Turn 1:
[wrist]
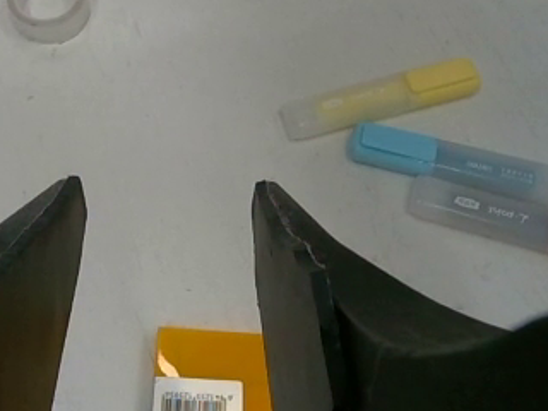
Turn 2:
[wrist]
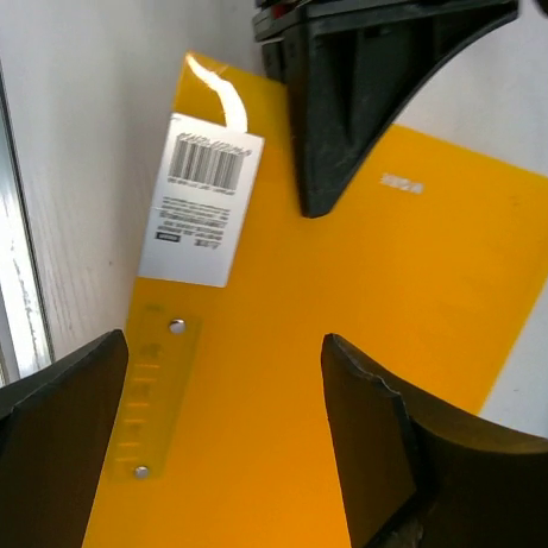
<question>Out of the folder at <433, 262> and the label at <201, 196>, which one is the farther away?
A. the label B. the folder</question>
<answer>B</answer>
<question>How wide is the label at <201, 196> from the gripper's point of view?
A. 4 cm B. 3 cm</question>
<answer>A</answer>
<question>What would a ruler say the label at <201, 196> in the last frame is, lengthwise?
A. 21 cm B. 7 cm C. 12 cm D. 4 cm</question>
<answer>B</answer>
